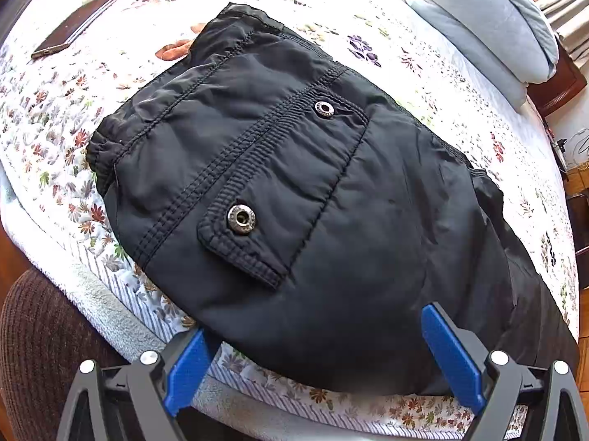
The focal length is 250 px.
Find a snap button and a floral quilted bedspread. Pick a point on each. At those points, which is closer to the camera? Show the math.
Snap button: at (241, 219), depth ≈ 9.9 cm
Floral quilted bedspread: at (440, 93), depth ≈ 39.9 cm
Compare the depths: 9.9 < 39.9
Closer: snap button
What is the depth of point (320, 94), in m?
0.131
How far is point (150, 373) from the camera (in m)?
0.055
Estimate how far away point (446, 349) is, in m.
0.084
